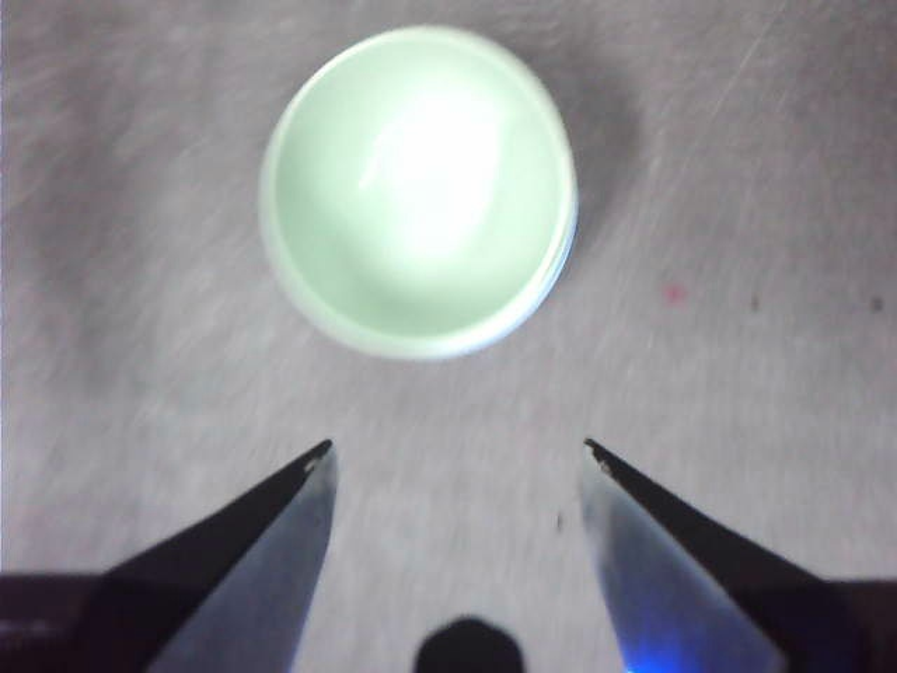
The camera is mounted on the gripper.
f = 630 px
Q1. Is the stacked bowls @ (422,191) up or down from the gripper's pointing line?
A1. The gripper should go up.

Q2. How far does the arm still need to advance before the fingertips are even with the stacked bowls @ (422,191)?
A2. That'd be 0.223 m.

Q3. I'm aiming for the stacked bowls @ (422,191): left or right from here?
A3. Left, as far as I can tell.

